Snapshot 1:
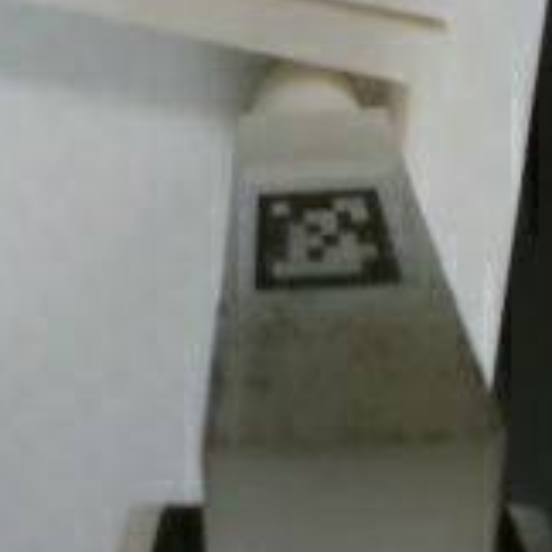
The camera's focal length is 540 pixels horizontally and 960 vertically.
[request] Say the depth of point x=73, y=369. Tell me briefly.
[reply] Maybe 15.6 cm.
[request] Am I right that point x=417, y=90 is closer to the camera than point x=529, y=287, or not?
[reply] Yep
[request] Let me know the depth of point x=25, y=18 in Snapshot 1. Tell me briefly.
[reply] Maybe 13.5 cm.
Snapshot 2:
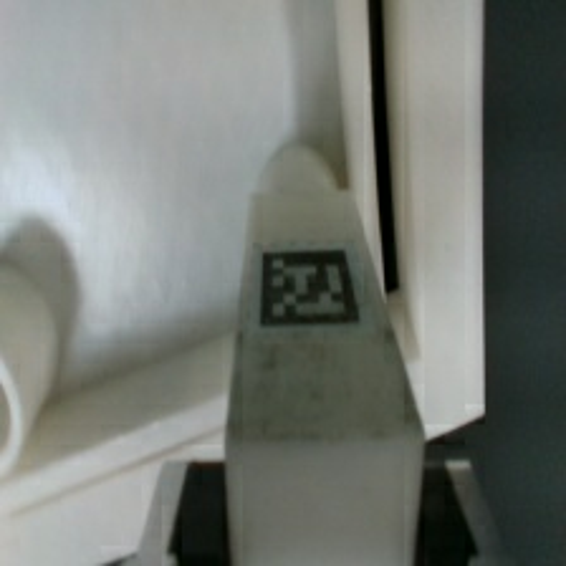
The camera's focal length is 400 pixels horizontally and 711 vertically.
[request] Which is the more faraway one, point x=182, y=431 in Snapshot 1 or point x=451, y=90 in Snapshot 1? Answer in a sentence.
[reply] Point x=182, y=431 in Snapshot 1 sits farther back.
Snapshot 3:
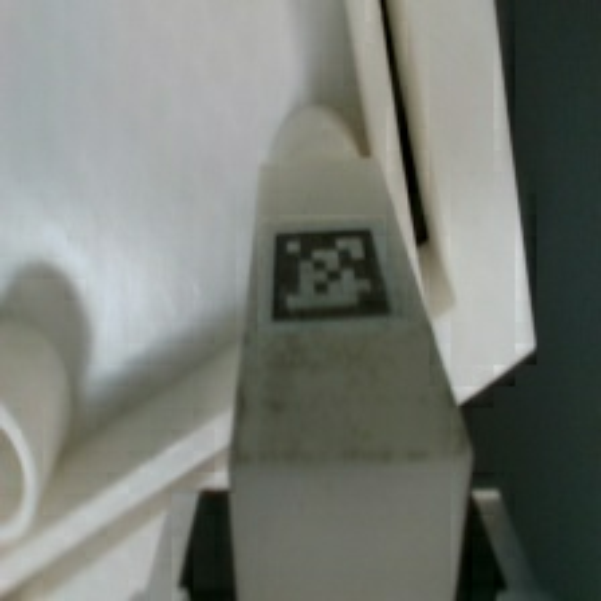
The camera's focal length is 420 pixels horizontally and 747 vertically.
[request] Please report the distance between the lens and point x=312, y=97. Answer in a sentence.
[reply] It's about 13.3 cm away.
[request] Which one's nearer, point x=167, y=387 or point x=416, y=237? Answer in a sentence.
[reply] Pretty sure it's point x=416, y=237.
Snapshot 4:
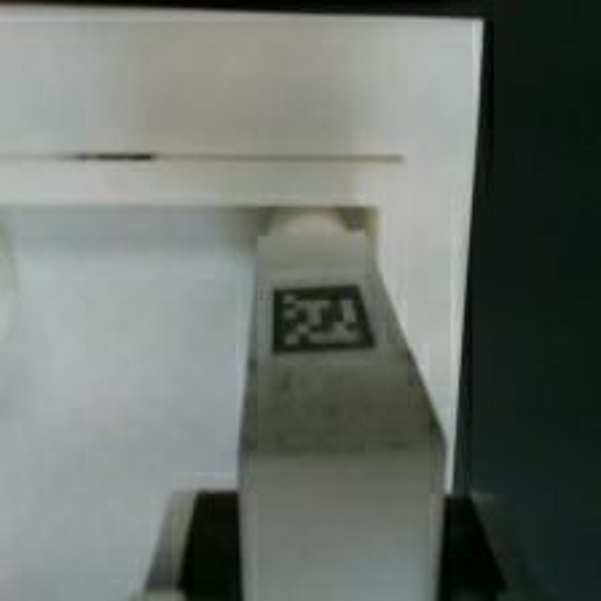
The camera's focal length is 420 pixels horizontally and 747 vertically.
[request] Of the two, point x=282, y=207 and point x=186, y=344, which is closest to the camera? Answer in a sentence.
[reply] Point x=282, y=207 is closer.
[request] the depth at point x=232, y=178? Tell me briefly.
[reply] 11.7 cm or so.
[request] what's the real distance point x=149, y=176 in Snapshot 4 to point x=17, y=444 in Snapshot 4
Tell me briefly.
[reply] Approximately 8.8 cm.
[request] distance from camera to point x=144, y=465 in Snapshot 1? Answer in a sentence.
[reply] It's 16.3 cm away.
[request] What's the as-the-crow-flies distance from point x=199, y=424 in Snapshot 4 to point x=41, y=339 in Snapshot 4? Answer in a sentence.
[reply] My estimate is 5.6 cm.
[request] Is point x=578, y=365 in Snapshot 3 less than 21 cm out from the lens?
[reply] Yep
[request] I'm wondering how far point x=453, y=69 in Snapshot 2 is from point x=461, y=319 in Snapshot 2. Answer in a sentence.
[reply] It's about 4.5 cm.
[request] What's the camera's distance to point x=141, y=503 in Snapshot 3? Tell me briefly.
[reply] Somewhere near 14.0 cm.
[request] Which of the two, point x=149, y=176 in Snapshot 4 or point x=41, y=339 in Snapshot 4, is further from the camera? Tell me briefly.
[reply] point x=41, y=339 in Snapshot 4
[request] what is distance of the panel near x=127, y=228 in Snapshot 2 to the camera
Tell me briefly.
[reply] 14.8 cm or so.
